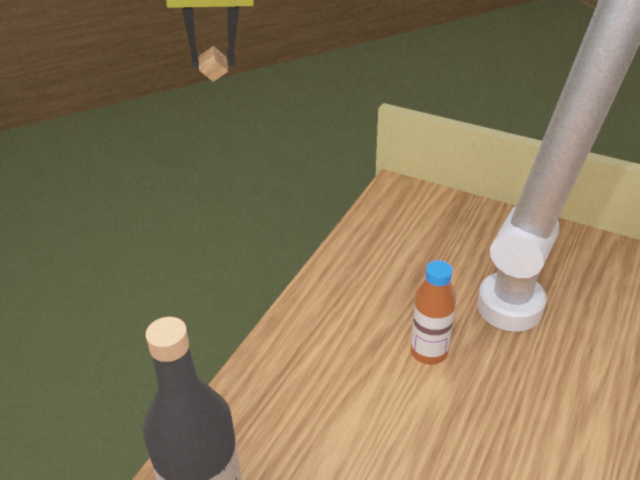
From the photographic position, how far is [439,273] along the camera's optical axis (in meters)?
0.801

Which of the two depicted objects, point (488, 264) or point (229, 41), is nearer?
point (229, 41)

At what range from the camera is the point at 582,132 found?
726 millimetres

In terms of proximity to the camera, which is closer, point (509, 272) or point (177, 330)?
point (177, 330)

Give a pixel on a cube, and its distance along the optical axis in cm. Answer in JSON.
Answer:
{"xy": [213, 63], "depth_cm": 94.1}

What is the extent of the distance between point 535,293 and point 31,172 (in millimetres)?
2200

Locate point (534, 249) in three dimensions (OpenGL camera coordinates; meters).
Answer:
(0.254, -0.011, -0.827)

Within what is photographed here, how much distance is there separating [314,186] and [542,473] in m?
1.829

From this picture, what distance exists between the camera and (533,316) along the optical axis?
0.903m

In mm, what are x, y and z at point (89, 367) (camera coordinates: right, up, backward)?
(-627, -347, -1894)

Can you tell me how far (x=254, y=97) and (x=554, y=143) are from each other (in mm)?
2395

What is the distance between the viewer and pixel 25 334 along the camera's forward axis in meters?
1.990

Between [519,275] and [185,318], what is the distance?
134.2 cm

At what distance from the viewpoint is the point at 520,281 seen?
88.2 centimetres

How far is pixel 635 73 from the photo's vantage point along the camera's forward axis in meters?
3.133

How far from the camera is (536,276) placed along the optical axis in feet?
2.916

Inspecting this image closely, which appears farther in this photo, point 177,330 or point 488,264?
point 488,264

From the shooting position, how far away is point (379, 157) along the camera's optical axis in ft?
3.943
